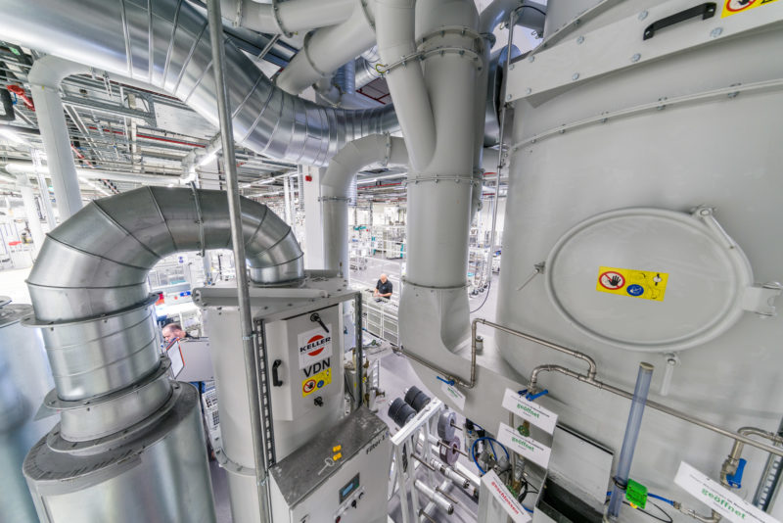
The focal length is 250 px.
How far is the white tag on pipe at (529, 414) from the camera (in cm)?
120.8
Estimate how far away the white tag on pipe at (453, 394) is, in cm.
161.3
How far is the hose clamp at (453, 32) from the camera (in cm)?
147.3
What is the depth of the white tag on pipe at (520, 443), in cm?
126.0
